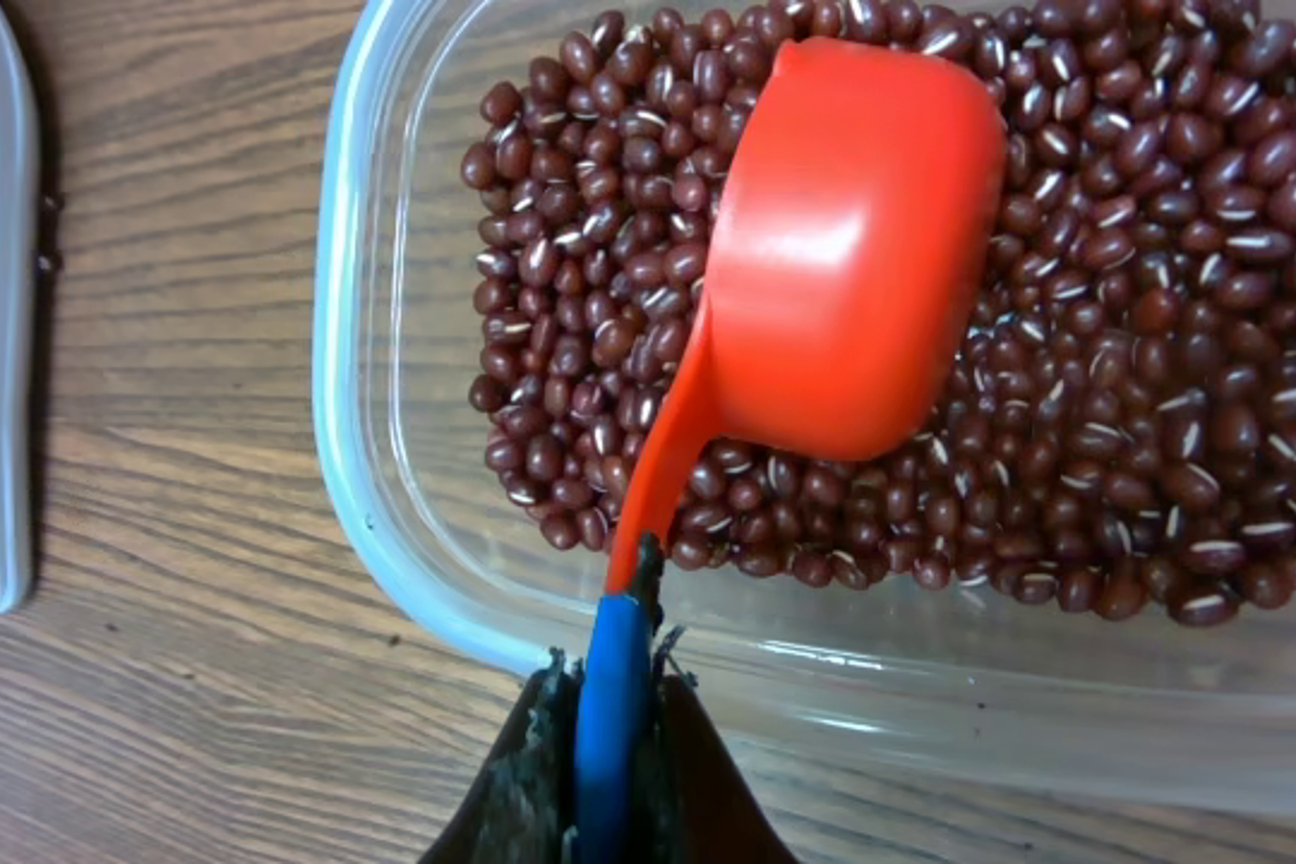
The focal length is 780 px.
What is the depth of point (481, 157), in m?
0.136
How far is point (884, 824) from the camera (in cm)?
15.9
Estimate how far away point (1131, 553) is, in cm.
11.5
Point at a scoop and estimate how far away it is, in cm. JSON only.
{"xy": [867, 166], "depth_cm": 9.9}
